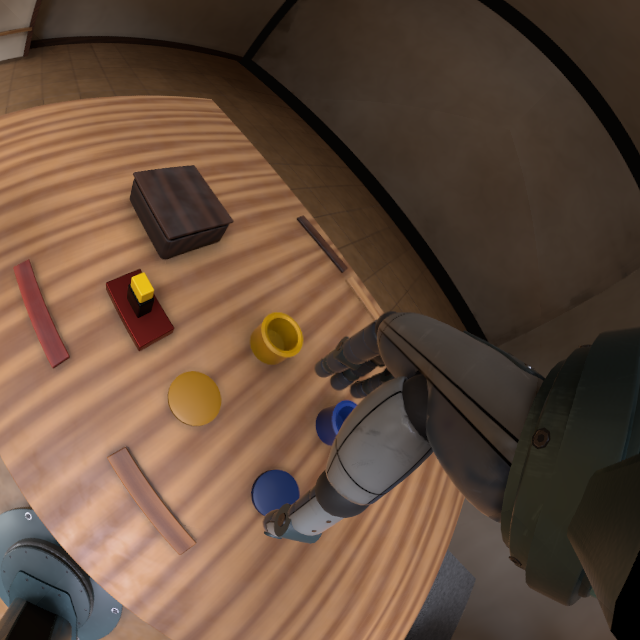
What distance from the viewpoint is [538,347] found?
2440mm

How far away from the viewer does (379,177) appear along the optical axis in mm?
3639

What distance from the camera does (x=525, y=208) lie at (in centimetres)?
271.3

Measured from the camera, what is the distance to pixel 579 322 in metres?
2.118

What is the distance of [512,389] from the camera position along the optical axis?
0.176ft

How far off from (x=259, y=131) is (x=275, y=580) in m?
3.050

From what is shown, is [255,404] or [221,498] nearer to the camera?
[221,498]

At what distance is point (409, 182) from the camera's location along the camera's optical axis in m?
3.444

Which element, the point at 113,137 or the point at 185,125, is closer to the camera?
the point at 113,137

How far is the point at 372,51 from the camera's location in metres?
2.689

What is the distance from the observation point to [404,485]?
1.668 ft

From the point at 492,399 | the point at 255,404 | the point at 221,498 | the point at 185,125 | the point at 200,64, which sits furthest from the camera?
the point at 200,64

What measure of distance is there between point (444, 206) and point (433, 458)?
359.6 cm

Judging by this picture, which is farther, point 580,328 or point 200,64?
point 200,64

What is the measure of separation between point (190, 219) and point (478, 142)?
382.0cm

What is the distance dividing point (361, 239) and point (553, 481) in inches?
100.79

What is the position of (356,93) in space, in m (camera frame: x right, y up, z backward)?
(0.536, 3.326, -3.164)

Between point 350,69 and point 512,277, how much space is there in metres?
3.833

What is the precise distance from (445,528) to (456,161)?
3850 mm

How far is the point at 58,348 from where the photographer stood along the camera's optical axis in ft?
0.795

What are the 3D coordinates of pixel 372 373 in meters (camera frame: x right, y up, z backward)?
(0.114, -0.117, -0.597)

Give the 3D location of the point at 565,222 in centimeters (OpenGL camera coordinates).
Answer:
(312.0, 123.9, -245.0)

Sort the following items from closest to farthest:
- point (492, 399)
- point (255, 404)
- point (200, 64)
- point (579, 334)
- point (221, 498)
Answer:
point (492, 399) < point (221, 498) < point (255, 404) < point (579, 334) < point (200, 64)
